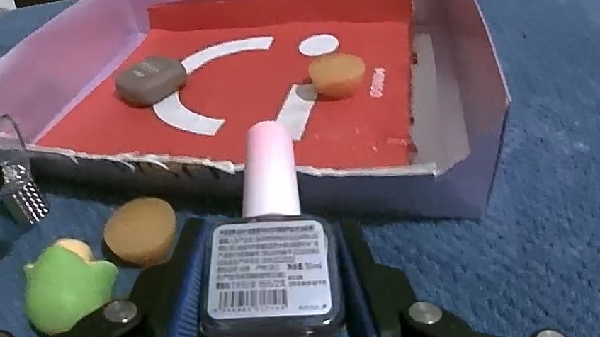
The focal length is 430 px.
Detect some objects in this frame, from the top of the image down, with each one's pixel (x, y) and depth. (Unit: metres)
brown round cookie: [334, 76], 0.281 m
brown round cookie: [142, 231], 0.198 m
green plush toy: [66, 284], 0.159 m

